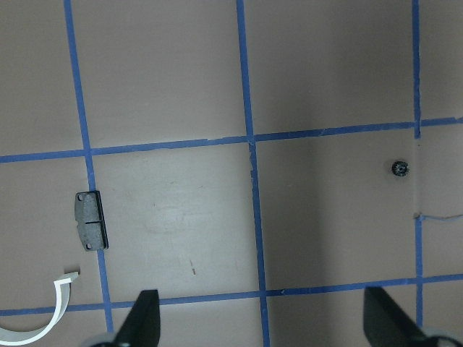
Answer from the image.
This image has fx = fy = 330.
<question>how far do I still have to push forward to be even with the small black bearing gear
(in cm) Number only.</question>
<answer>32.7</answer>
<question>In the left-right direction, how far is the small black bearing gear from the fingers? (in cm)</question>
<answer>right 23.0</answer>
